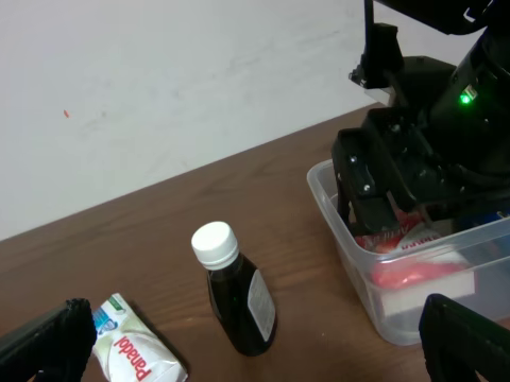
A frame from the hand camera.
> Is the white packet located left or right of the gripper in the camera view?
left
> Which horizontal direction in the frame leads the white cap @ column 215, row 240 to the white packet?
left
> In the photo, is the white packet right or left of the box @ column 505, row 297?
left
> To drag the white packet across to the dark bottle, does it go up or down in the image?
up
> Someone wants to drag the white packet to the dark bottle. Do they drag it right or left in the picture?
right
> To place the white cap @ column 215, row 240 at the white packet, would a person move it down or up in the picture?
down
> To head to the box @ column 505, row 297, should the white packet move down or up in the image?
up
